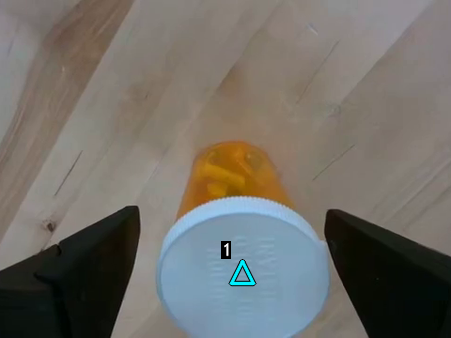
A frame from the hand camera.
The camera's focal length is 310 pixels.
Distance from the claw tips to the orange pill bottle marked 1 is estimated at 0.036 metres.
